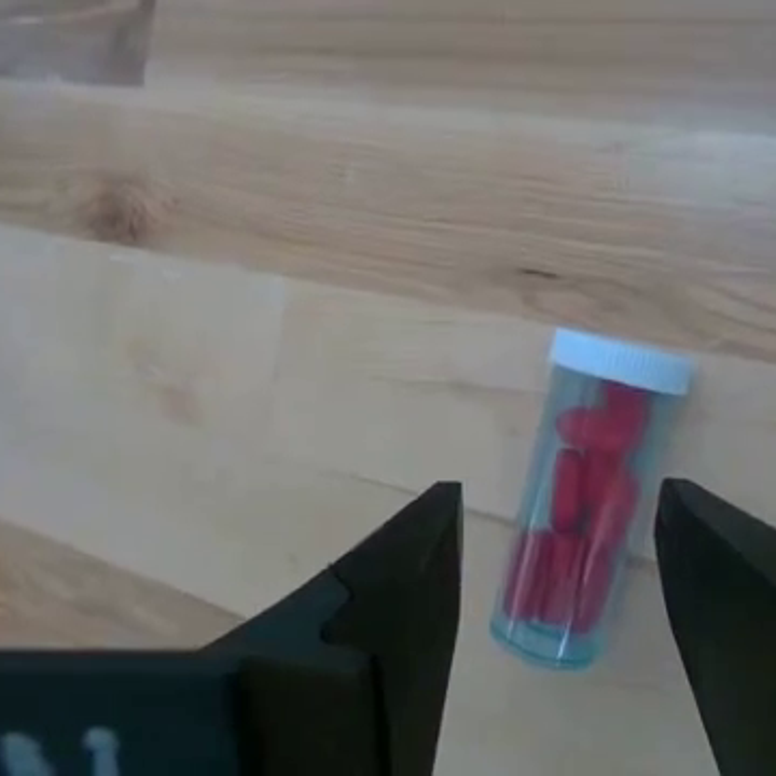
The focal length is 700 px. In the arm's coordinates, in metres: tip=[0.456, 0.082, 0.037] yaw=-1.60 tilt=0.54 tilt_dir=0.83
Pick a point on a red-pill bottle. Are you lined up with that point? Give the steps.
Red-pill bottle: at (619, 380)
Going straight down, the gripper lands at: (610, 485)
Gap right in the image ≈ 0.004 m
Gap up in the image ≈ 0.020 m
Image right, in the arm's axes = (cos(yaw), sin(yaw)) = (cos(-1.60), sin(-1.60)) = (-0.029, -1.000)
Image up, in the arm's axes = (-sin(yaw), cos(yaw)) = (1.000, -0.029)
Move = gap right × image right + gap up × image up = 0.004 × (-0.029, -1.000) + 0.020 × (1.000, -0.029) = (0.020, -0.005) m
Goal = tip + move = (0.456, 0.082) + (0.020, -0.005) = (0.476, 0.077) m
Length of the move = √(0.020² + (-0.005)²) = 0.021 m
Lined up (within 0.02 m)? 0.021 ≥ 0.02, so no
